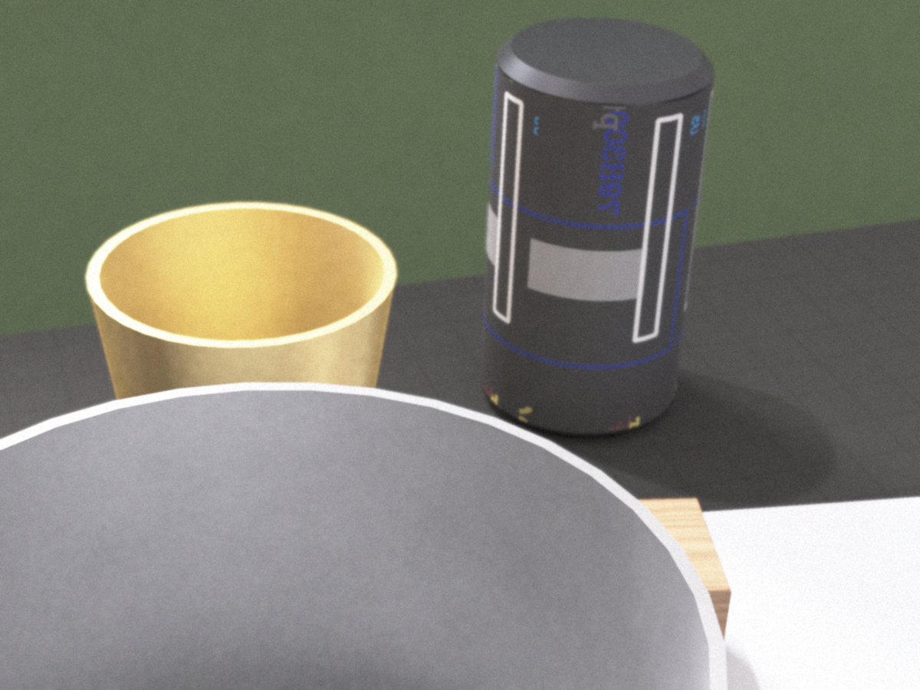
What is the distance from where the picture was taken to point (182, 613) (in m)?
0.40

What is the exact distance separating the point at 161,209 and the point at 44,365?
0.954 ft

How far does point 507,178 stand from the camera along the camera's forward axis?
49.7 cm

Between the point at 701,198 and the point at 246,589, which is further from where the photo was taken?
the point at 701,198

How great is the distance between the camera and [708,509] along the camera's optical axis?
0.50 metres

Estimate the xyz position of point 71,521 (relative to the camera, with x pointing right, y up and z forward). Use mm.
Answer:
(-87, -40, 368)

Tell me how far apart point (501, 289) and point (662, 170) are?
67mm

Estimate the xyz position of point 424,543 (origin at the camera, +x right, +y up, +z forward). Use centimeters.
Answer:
(-0.8, -4.7, 38.6)

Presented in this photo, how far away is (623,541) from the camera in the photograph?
0.34m

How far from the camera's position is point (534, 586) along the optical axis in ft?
1.22

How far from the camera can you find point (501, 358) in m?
0.53

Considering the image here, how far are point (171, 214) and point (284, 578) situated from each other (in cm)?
12.2

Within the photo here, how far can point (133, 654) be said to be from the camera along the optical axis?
1.295ft

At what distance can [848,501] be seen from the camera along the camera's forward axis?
0.51m

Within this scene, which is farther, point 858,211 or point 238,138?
point 858,211

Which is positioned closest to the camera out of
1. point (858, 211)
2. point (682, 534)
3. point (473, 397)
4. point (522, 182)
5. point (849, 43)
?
point (682, 534)
